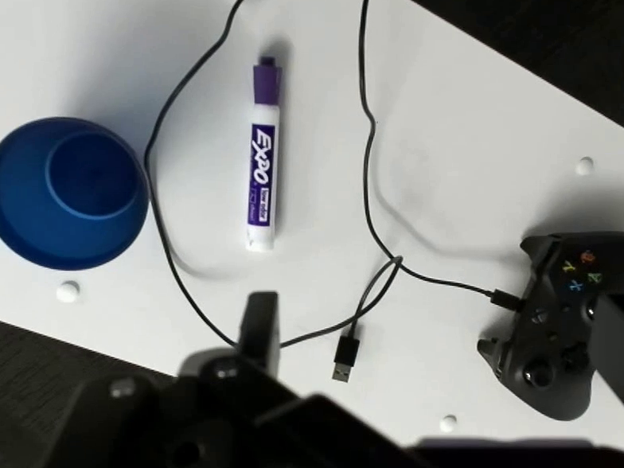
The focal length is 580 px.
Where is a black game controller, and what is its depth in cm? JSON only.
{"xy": [551, 333], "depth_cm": 42.3}
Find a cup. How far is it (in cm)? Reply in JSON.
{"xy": [19, 194], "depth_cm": 30.5}
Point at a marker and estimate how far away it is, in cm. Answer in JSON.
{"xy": [264, 154], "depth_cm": 37.4}
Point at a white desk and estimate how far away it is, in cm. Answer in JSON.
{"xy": [469, 115], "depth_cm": 40.7}
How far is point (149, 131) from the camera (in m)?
0.37
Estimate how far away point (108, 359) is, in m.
1.03
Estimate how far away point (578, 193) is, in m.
0.44
